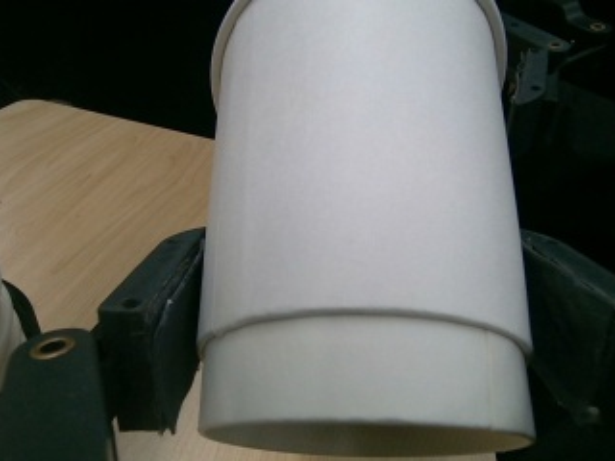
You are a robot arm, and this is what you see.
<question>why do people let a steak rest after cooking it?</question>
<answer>resting lets the juices settle back into the meat so less runs out when you cut it.</answer>
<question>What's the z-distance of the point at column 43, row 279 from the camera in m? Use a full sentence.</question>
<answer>Relative to the camera, the point at column 43, row 279 sits at a depth of 0.335 meters.</answer>
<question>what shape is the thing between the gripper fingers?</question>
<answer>it's roughly a cylinder that tapers slightly.</answer>
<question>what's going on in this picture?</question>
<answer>a plain white paper cup is being held upside down or tilted between two dark gripper fingers, above a light wood-grain table with a dark background.</answer>
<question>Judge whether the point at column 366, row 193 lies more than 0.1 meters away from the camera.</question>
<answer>nope</answer>
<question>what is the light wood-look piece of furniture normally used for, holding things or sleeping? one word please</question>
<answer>holding</answer>
